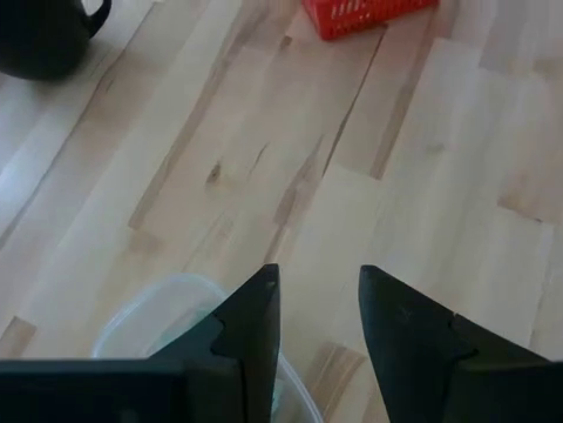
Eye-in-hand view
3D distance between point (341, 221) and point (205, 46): 214 millimeters
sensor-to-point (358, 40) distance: 347 millimeters
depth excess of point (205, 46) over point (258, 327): 291 millimeters
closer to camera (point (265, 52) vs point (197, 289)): point (197, 289)
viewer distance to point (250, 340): 64 millimeters
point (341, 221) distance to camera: 290 millimeters
